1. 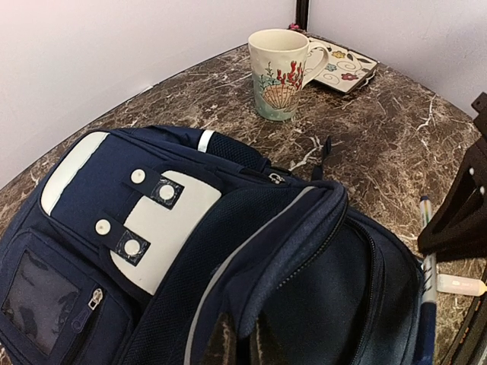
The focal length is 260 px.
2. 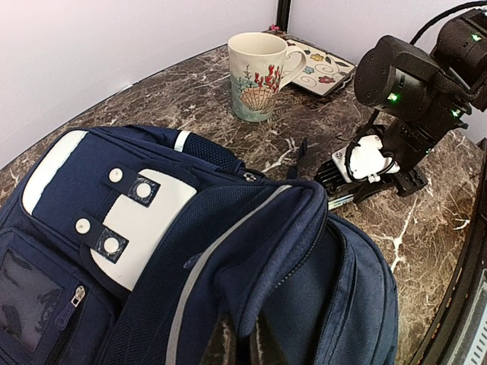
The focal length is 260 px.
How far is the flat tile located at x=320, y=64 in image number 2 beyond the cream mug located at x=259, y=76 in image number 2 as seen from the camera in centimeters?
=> 21.0 cm
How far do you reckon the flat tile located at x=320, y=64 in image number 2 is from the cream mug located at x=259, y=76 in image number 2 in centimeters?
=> 30.3 cm
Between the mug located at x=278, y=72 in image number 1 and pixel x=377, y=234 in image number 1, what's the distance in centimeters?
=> 26.8 cm
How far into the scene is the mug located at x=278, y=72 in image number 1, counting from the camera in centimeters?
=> 35.5 cm
